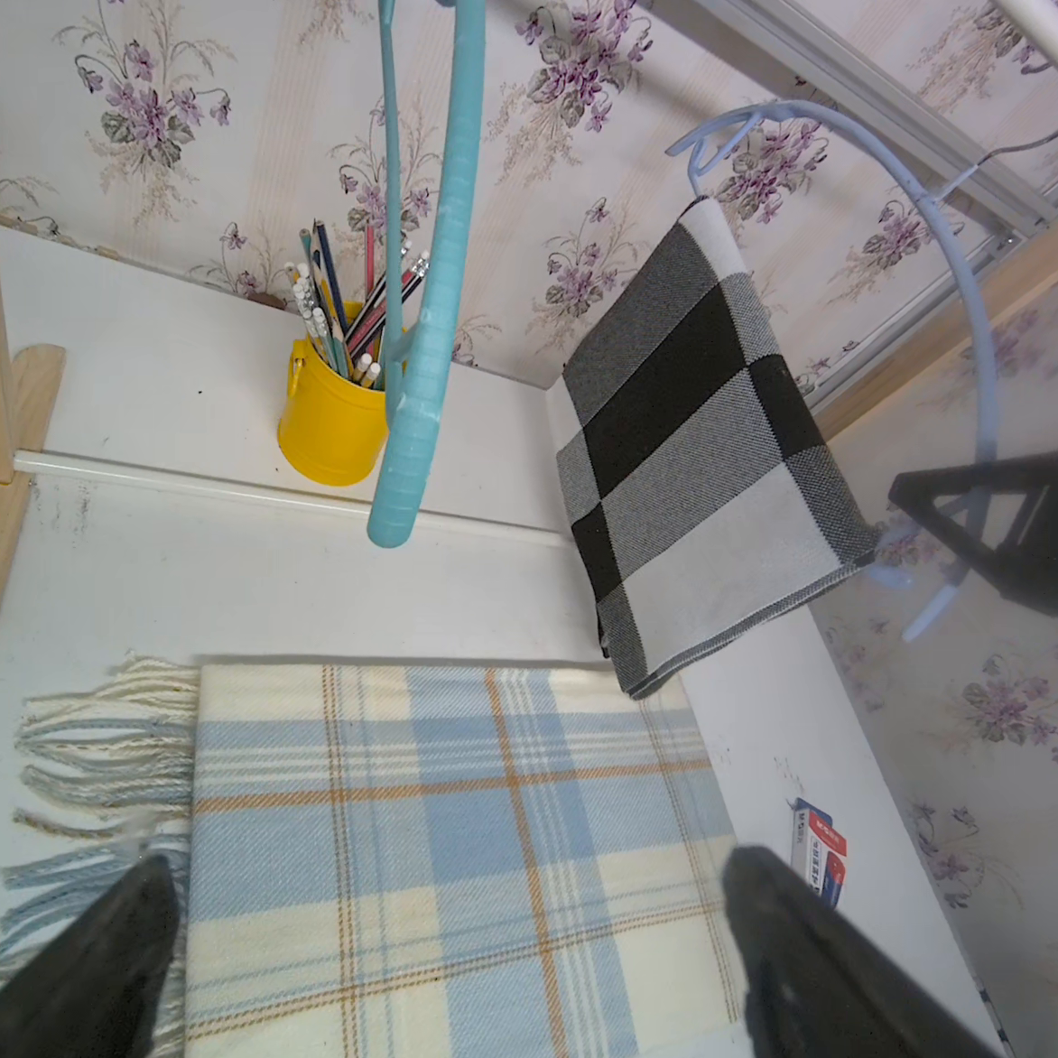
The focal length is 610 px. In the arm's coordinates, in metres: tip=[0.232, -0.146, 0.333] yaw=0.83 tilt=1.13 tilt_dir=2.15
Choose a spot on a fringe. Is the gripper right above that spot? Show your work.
Fringe: at (106, 742)
Where the gripper would land: (182, 952)
Offset right in the image ≈ -0.066 m
Offset up in the image ≈ 0.099 m
Image right, in the arm's axes = (cos(yaw), sin(yaw)) = (cos(0.83), sin(0.83)) = (0.675, 0.738)
Image up, in the arm's axes = (-sin(yaw), cos(yaw)) = (-0.738, 0.675)
Move = offset right × image right + offset up × image up = -0.066 × (0.675, 0.738) + 0.099 × (-0.738, 0.675) = (-0.118, 0.018) m
New position = tip + move = (0.232, -0.146) + (-0.118, 0.018) = (0.114, -0.128) m
Length of the move = √((-0.118)² + 0.018²) = 0.119 m
Lined up (within 0.02 m)? 0.119 ≥ 0.02, so no
